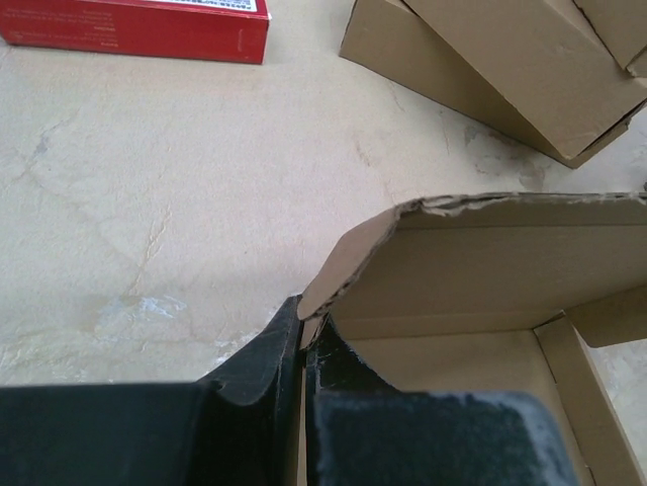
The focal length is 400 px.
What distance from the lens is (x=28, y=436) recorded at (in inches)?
1.21

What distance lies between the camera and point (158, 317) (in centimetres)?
22.0

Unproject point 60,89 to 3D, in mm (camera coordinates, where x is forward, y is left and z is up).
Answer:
(272, 188, 109)

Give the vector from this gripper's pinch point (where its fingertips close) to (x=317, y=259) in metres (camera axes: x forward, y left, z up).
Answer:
(0.115, 0.000, 0.015)

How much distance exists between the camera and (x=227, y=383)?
75 millimetres

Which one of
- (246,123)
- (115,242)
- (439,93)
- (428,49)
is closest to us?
(115,242)

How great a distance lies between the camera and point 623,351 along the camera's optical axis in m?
0.296

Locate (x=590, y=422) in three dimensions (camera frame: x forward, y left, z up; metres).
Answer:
(0.229, -0.153, -0.104)

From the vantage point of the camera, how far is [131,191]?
9.86 inches

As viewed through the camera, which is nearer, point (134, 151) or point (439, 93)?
point (134, 151)

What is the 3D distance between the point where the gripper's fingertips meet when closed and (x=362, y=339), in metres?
0.096

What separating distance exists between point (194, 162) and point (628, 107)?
0.285 metres

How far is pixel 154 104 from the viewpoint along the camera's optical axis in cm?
28.7

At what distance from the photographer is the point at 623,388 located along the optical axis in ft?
0.922

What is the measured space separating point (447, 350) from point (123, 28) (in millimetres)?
317

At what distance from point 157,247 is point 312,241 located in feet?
0.322

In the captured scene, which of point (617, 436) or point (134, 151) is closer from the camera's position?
point (617, 436)

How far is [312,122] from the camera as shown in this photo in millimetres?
321

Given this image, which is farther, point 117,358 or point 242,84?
point 242,84

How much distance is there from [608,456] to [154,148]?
0.339m

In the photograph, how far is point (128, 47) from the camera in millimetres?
296

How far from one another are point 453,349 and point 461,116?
0.234 meters

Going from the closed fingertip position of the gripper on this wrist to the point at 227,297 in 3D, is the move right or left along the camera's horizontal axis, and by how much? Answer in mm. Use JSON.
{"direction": "left", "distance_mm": 53}

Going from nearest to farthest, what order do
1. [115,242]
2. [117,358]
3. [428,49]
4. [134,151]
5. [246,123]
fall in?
[117,358] < [115,242] < [134,151] < [246,123] < [428,49]

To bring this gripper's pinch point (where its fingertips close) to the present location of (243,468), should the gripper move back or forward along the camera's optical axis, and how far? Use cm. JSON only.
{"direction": "back", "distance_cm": 9.7}

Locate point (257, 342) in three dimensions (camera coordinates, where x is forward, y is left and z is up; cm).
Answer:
(10.3, 1.9, -2.5)
